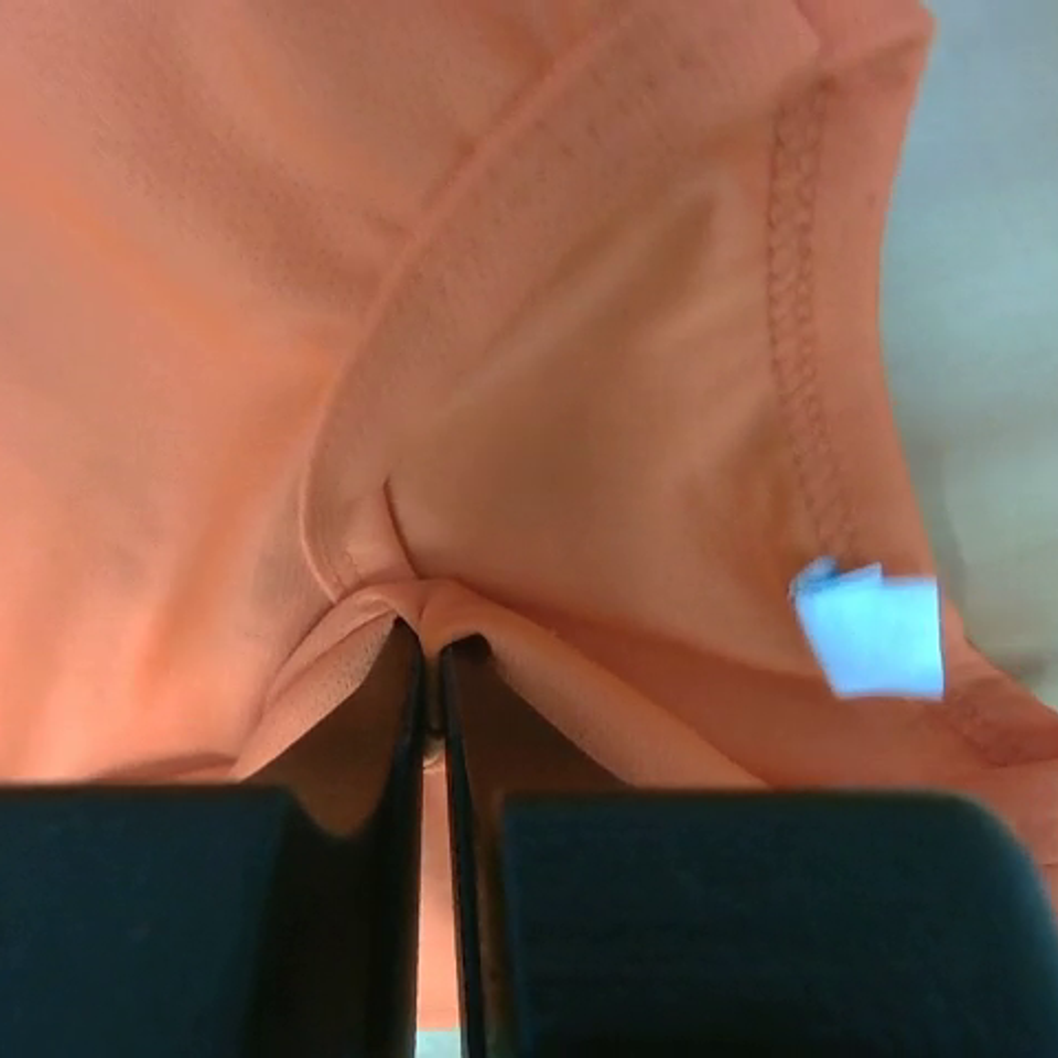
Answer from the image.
**Looking at the white tag, how wide is it? In inches, please. Reply in plain English.**
Close to 0.8 in.

**The orange garment — depth? In inches, please. Reply in plain English.**
About 4.7 in.

